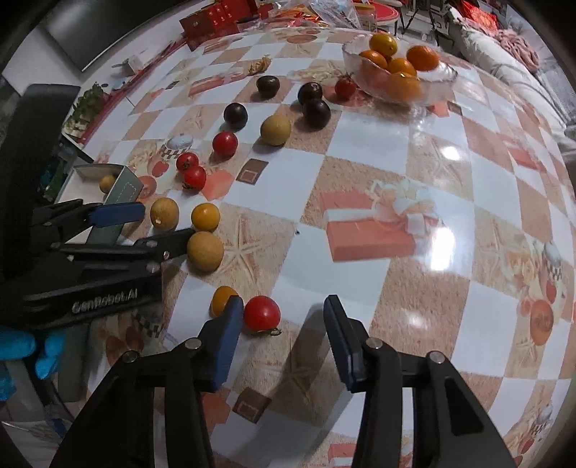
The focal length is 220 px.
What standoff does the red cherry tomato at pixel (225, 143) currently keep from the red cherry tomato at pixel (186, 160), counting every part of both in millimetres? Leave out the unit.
17
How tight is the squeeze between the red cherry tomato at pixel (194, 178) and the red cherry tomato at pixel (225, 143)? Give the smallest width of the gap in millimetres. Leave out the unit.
19
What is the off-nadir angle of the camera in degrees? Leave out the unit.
23
